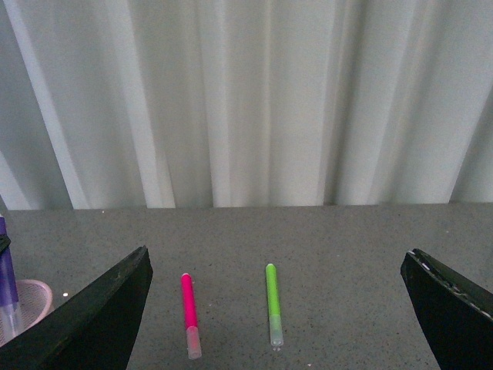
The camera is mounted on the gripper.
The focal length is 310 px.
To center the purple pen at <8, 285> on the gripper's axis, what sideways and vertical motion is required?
left by 0.265 m, down by 0.185 m
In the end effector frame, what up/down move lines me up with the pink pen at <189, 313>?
down by 0.275 m
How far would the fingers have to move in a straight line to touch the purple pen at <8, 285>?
about 0.359 m
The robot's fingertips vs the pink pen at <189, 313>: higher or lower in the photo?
higher
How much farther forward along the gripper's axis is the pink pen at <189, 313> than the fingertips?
about 0.191 m
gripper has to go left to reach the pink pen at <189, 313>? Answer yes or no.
yes
